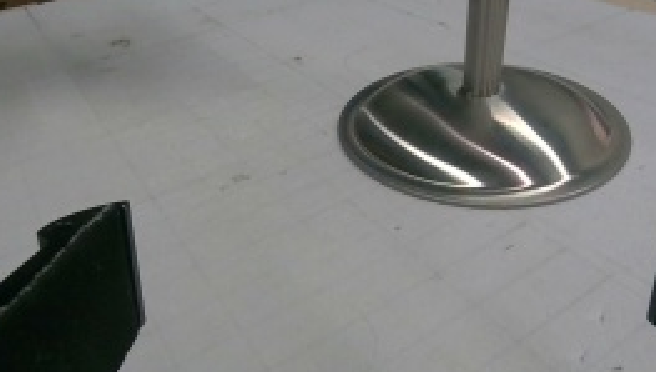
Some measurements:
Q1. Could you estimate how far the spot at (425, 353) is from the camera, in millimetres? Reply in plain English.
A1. The camera sees the spot at (425, 353) at a depth of 169 millimetres.

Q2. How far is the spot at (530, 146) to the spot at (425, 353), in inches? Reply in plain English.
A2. distance from the spot at (530, 146) to the spot at (425, 353) is roughly 5.0 inches

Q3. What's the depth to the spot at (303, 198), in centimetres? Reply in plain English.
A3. In this image, the depth of the spot at (303, 198) is roughly 24.3 centimetres.

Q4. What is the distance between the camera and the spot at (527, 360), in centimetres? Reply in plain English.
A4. From the viewpoint of this photo, the spot at (527, 360) is 16.4 centimetres away.

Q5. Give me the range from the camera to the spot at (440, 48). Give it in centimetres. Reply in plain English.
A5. The spot at (440, 48) lies at roughly 37.5 centimetres from the camera.

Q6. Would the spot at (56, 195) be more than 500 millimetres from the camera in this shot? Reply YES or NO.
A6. NO.

